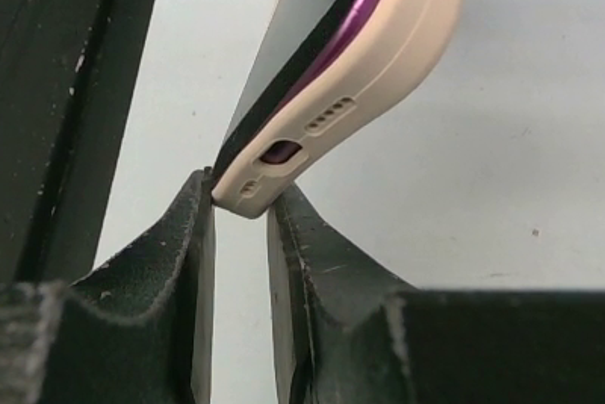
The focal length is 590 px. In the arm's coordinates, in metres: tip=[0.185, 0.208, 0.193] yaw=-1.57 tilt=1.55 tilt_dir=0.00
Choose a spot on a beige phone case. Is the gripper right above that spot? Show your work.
Beige phone case: pixel (404, 37)
Where the gripper would land: (245, 375)
Gap right in the picture: about 0.023 m
Gap up in the picture: about -0.018 m, after correcting for the viewing angle (in raw pixels, the point is above the landing spot)
Picture right, in the arm's axes = (cos(yaw), sin(yaw)) = (cos(-1.57), sin(-1.57)) = (0.001, -1.000)
Picture up, in the arm's axes = (-sin(yaw), cos(yaw)) = (1.000, 0.001)
Move = gap right * picture right + gap up * picture up = 0.023 * (0.001, -1.000) + (-0.018) * (1.000, 0.001) = (-0.018, -0.023) m
Target = tip + move = (0.185, 0.208) + (-0.018, -0.023) = (0.167, 0.185) m
Distance to move = sqrt((-0.018)^2 + (-0.023)^2) = 0.029 m
Lined up (within 0.02 m)? 0.029 >= 0.02, so no
